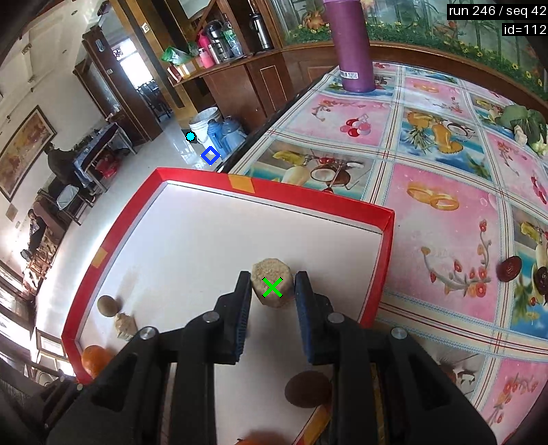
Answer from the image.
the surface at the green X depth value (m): 0.116
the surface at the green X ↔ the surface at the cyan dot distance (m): 2.376
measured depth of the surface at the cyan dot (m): 2.064
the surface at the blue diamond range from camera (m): 1.833
